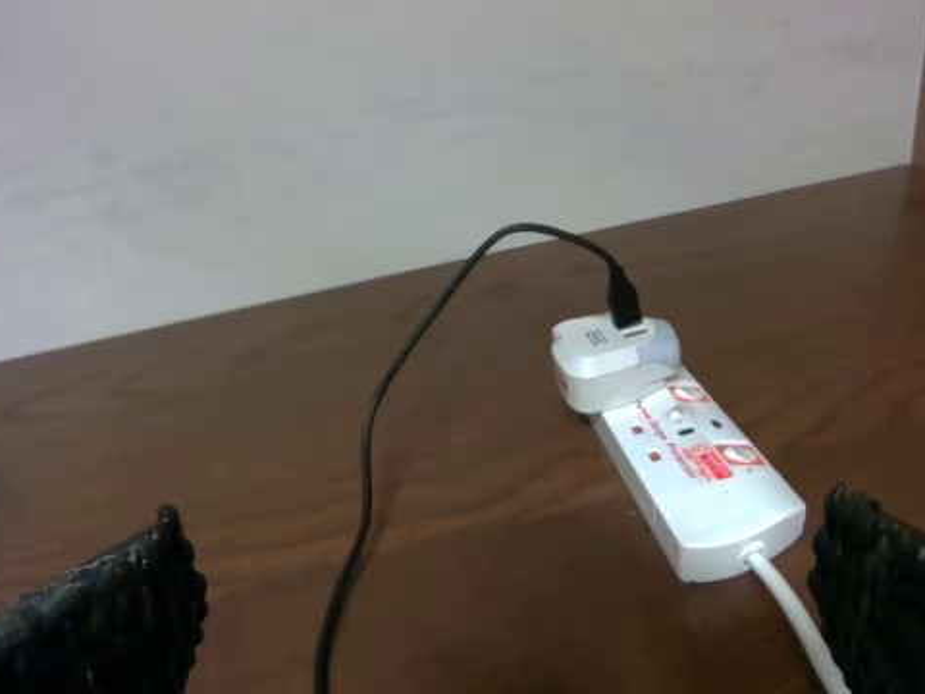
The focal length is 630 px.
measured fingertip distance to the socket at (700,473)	22.9 cm
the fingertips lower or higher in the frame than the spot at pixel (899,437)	lower
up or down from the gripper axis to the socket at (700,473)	down
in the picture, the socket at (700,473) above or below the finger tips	above
